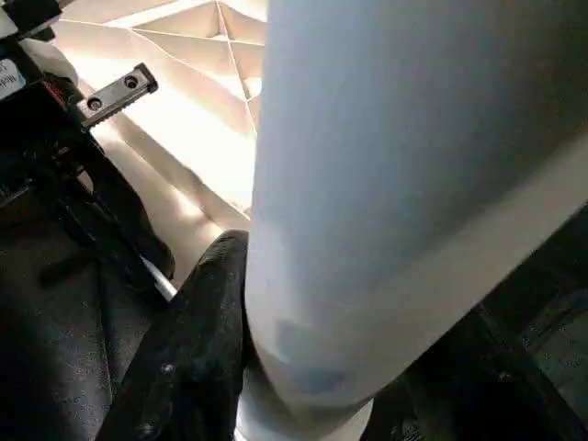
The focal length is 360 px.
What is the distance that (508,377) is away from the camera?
0.06 m

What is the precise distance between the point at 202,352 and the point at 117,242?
0.494 ft

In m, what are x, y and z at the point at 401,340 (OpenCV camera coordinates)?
(0.020, 0.021, 0.066)

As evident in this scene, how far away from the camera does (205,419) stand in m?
0.06

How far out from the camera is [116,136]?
12.67 inches

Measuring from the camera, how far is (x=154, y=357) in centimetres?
6.1

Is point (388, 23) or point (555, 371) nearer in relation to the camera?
point (388, 23)

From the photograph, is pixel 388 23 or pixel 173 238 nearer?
pixel 388 23

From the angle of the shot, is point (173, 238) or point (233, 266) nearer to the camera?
point (233, 266)

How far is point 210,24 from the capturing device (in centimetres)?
45.2

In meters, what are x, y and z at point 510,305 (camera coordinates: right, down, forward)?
(0.136, 0.051, 0.228)

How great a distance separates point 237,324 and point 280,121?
4.3cm

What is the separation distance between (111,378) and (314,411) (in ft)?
0.54

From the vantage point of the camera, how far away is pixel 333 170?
0.158 ft

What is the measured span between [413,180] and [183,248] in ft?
0.76

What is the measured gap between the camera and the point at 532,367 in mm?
61

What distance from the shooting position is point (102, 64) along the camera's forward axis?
37.5 centimetres

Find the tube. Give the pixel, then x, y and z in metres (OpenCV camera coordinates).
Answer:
(395,185), at (0.013, -0.005, 0.046)
